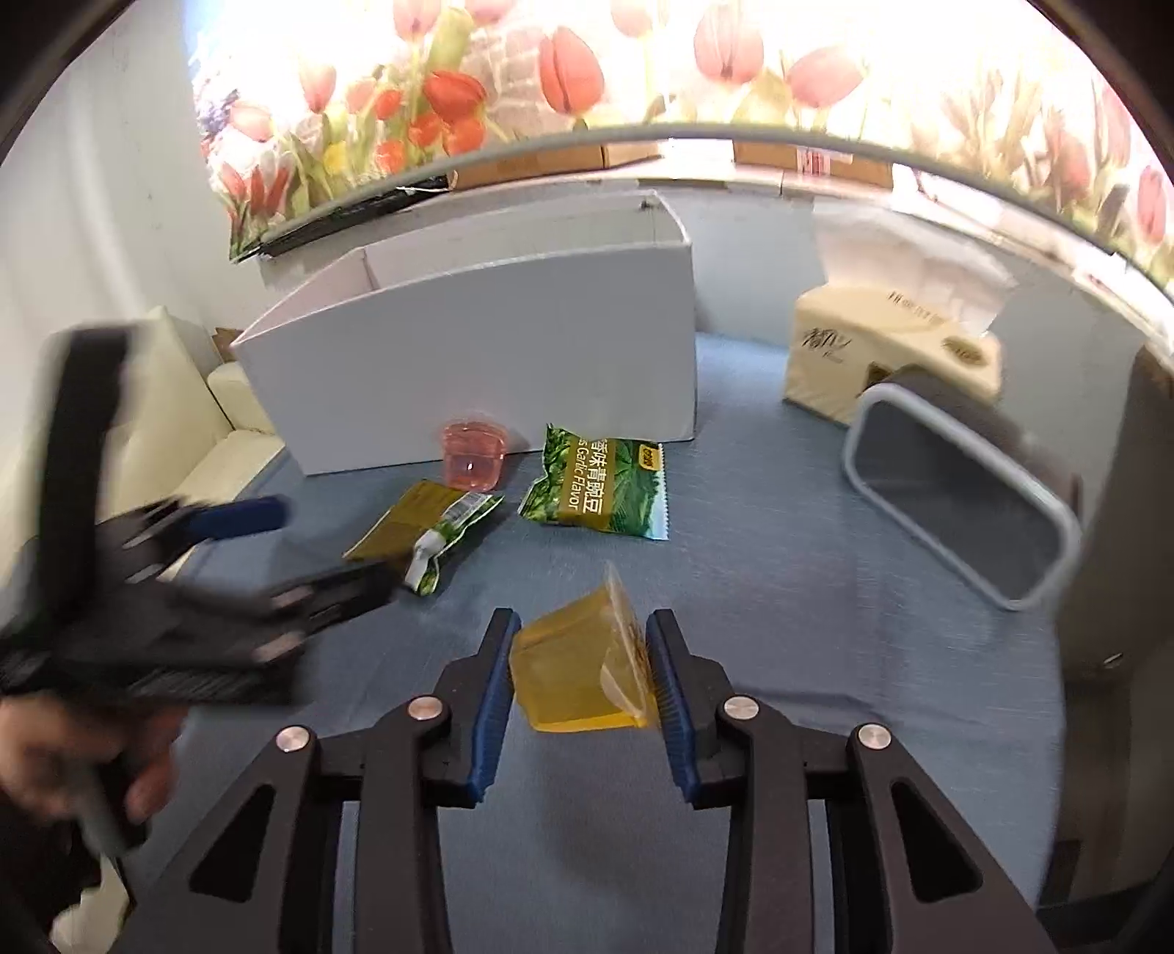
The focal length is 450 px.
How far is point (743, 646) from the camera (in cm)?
17.4
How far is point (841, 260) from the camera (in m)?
0.211
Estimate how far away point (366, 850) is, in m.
0.042
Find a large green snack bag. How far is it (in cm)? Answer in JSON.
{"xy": [601, 485], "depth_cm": 22.8}
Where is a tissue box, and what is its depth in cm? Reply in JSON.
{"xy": [853, 336], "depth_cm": 21.1}
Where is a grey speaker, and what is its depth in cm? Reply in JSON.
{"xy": [931, 455], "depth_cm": 16.4}
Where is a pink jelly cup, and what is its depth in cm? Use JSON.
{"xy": [475, 445], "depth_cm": 25.0}
